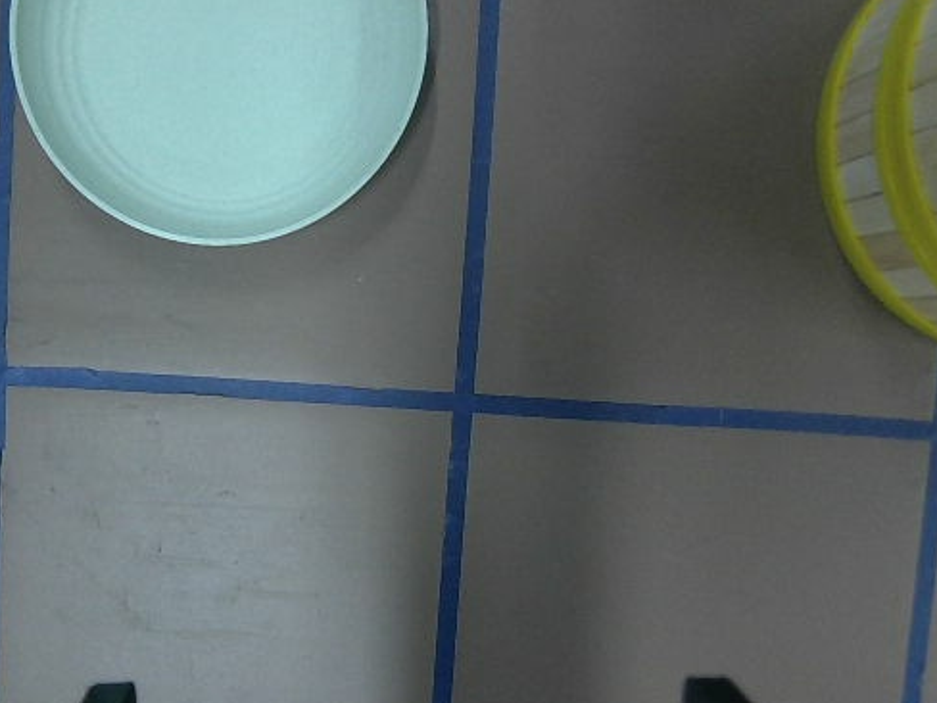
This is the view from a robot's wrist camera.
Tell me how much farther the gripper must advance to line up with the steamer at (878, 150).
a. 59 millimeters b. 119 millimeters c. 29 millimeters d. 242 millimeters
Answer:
d
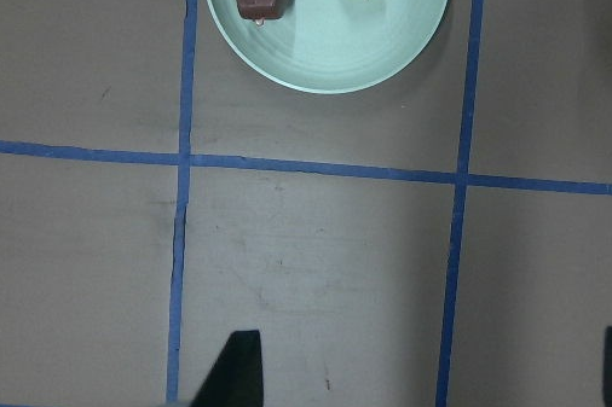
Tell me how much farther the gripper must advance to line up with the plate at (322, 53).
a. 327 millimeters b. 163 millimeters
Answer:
a
